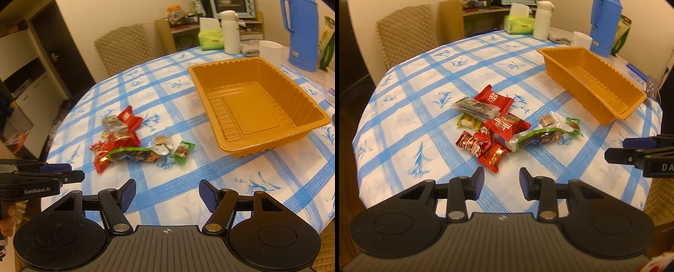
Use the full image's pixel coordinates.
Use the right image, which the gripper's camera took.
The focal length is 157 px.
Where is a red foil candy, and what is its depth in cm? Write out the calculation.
Location: (494, 157)
Edges: (486, 167), (503, 145)
Span in the image = √((503 - 486)² + (167 - 145)²) = 28 px
Real span ≈ 4.2 cm
Distance = focal length × real span / span in the image = 157 × 4.2 / 28 = 23.6 cm
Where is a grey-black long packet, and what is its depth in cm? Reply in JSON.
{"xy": [476, 109], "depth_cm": 26.1}
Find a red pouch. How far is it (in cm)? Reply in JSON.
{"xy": [507, 125], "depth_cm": 24.0}
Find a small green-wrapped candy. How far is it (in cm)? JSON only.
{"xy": [574, 124], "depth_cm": 27.4}
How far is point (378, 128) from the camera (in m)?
0.271
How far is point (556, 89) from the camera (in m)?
0.359
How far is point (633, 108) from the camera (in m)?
0.241
